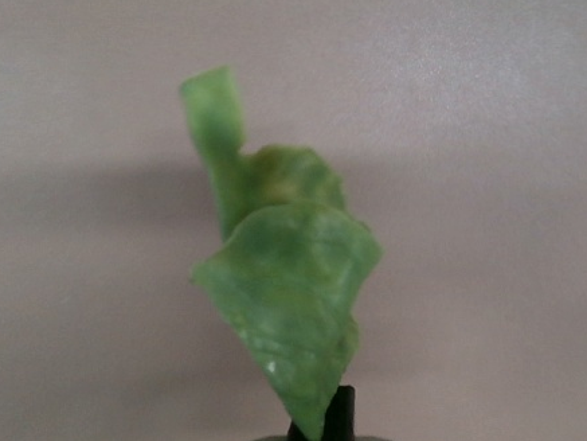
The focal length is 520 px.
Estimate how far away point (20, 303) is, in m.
0.261
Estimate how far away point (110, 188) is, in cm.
25.2
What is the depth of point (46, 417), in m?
0.271
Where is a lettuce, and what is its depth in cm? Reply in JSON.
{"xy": [288, 270], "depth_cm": 15.9}
